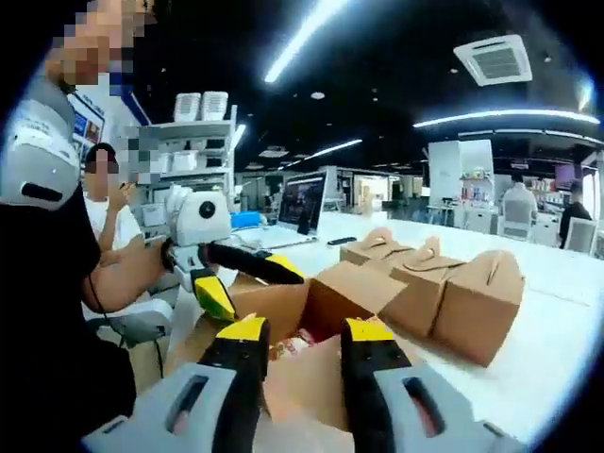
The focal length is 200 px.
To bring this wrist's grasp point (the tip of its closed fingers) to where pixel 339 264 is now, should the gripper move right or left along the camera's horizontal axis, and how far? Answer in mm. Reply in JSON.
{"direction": "right", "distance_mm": 29}

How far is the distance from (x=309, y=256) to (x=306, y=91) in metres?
3.13

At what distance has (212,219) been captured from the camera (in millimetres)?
230

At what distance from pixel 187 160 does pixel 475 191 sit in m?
4.42

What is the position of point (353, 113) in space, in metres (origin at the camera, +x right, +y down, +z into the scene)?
(0.950, -2.251, 3.385)

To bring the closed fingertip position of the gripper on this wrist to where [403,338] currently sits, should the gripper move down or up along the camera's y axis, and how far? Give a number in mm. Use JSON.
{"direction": "down", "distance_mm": 83}

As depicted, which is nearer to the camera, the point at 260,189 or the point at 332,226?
the point at 332,226

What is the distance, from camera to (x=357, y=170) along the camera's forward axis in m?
5.03

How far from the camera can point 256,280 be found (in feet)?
0.69

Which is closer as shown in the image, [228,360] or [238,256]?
[228,360]

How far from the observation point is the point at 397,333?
0.21 m

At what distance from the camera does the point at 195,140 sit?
7.707 feet

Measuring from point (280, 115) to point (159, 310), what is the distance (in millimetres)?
4080

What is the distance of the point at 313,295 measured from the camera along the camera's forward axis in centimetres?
21.2

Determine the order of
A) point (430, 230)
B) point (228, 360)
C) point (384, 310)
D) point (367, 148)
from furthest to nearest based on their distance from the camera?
point (367, 148) > point (430, 230) > point (384, 310) > point (228, 360)

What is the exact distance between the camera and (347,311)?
16.4 centimetres

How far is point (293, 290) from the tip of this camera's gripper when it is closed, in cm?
8.4

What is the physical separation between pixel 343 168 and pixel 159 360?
5339mm

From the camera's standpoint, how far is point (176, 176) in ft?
6.08

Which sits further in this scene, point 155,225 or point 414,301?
point 155,225

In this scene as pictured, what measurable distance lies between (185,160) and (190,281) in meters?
2.25

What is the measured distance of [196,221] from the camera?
21.4 centimetres

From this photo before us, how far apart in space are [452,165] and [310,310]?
15.965 feet

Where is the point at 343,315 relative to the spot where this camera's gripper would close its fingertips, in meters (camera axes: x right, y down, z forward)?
(0.024, 0.025, 0.041)

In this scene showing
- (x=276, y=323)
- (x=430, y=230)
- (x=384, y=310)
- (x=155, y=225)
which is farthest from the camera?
(x=155, y=225)

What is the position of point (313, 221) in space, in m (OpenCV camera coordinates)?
(0.032, -0.025, 0.730)

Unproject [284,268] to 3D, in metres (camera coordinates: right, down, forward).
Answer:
(-0.021, 0.042, 0.204)
